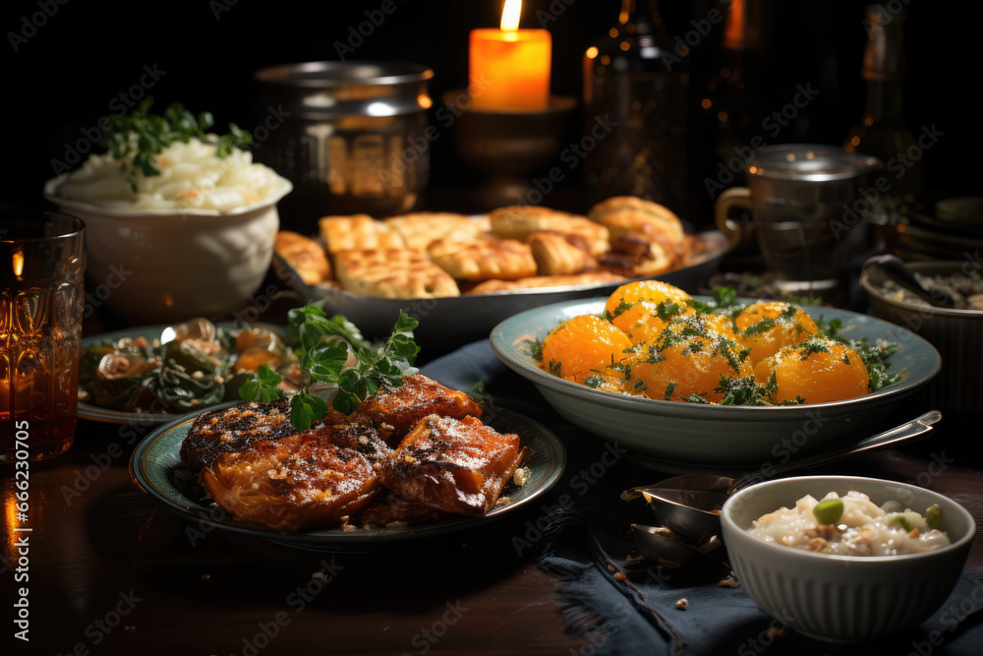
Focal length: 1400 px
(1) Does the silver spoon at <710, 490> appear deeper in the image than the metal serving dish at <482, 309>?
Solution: no
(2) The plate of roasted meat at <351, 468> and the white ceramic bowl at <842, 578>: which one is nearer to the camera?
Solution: white ceramic bowl
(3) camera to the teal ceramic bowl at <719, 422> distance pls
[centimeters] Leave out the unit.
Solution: 77.1
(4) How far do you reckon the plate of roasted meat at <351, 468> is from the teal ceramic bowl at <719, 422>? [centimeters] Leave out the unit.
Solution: 20.3
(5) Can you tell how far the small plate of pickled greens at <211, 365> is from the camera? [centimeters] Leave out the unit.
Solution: 93.7
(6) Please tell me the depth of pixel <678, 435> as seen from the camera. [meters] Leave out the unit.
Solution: 0.786
